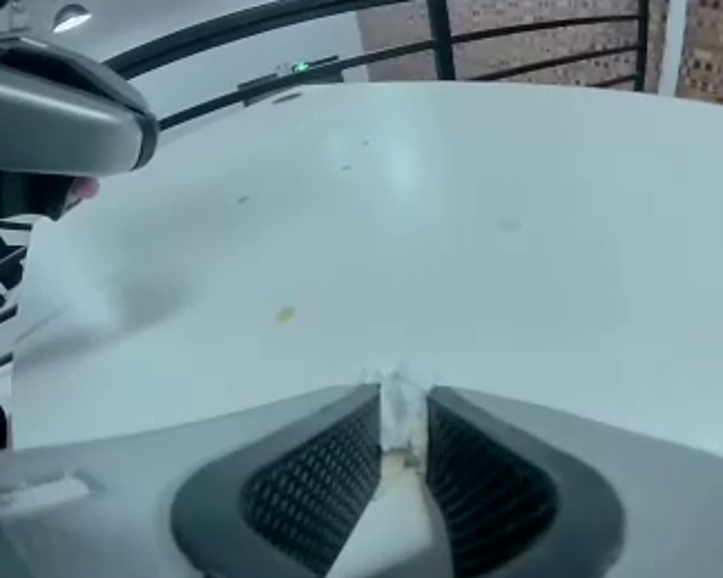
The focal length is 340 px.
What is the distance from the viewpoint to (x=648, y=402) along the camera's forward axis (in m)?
0.090

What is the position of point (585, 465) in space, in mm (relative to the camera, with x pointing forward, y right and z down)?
(64, 48, 42)

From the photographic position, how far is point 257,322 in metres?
0.171

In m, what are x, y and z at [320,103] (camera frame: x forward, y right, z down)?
(0.484, -0.072, -0.289)

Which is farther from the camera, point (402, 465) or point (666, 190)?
point (666, 190)

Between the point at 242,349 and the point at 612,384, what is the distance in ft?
0.508

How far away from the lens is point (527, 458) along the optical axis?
0.224ft

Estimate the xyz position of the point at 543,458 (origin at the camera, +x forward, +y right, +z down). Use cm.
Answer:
(6.7, 3.9, 4.0)

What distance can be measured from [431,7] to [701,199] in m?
1.143

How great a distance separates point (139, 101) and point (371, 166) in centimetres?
19.0

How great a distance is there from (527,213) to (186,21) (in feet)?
18.256

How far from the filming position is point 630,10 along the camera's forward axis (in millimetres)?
1175

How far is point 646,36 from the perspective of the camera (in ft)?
3.629

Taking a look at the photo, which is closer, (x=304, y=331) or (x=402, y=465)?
(x=402, y=465)

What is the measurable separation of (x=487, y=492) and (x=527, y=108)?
0.338 metres

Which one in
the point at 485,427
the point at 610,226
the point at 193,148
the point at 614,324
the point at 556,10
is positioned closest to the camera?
the point at 485,427

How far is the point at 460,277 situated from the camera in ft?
0.512

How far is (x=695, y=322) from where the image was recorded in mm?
99

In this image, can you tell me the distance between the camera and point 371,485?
11.4 cm

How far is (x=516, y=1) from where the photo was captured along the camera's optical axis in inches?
73.51

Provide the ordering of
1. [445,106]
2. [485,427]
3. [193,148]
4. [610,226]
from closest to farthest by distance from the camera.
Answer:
[485,427]
[610,226]
[445,106]
[193,148]

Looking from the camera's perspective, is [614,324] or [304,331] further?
[304,331]

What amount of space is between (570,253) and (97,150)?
20.2cm
